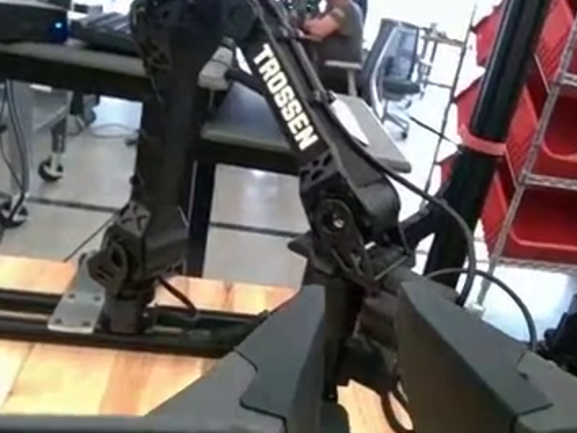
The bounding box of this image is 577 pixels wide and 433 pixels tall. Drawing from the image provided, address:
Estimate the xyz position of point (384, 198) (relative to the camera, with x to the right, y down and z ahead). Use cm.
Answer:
(7.9, -1.5, 42.9)

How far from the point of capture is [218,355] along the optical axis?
646 millimetres

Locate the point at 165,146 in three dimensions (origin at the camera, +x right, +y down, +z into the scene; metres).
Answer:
(-0.121, -0.070, 0.535)

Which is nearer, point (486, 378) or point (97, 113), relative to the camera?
point (486, 378)

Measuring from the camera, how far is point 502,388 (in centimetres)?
6.3

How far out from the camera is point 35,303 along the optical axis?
2.160 feet

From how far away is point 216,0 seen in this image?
44.7cm

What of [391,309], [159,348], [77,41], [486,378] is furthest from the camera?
[77,41]

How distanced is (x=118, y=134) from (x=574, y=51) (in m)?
3.001

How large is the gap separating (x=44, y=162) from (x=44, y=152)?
61mm

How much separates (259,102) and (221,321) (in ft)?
1.653

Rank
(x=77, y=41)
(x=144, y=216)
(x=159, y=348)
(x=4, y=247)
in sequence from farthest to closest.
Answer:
(x=4, y=247) → (x=77, y=41) → (x=159, y=348) → (x=144, y=216)

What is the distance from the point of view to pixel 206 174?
1.127 m

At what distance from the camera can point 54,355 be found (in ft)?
1.977

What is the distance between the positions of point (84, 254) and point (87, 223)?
1.859m

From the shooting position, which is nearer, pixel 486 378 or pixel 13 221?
pixel 486 378

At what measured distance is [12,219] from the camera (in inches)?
92.15

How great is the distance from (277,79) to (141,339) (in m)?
0.361

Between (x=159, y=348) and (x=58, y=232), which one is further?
(x=58, y=232)

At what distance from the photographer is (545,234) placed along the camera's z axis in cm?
206.3

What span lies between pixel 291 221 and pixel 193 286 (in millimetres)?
2123

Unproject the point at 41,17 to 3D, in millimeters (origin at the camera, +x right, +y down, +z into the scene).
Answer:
(-374, -303, 822)

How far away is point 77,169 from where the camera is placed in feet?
10.120
